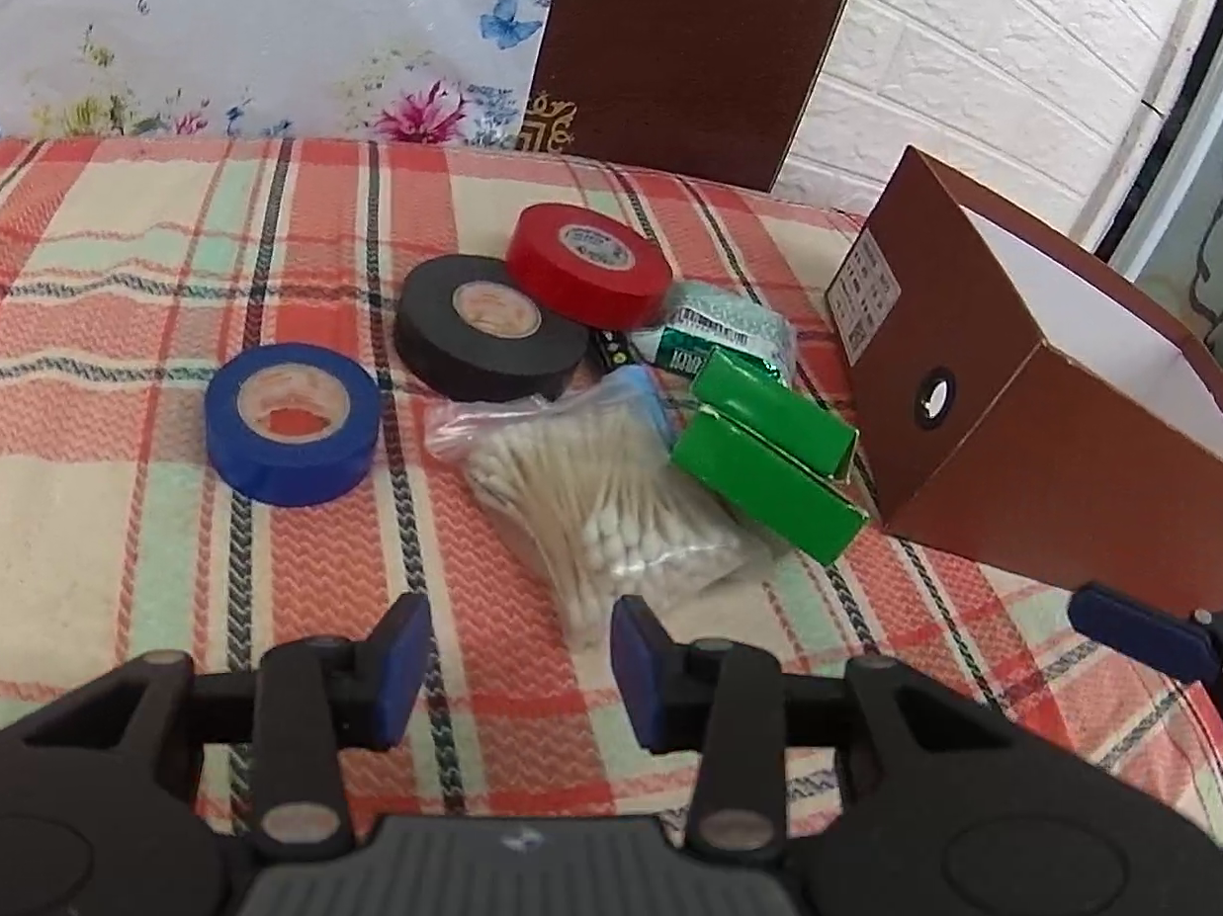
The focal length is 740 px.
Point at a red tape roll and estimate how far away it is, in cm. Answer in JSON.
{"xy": [587, 262], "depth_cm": 29.6}
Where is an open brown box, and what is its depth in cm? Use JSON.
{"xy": [965, 436], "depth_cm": 23.4}
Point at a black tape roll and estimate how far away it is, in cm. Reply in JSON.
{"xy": [489, 326], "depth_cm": 27.6}
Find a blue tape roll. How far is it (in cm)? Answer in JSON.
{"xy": [293, 421], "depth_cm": 21.8}
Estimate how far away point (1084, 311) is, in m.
0.358
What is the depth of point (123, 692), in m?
0.081
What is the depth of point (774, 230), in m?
0.438
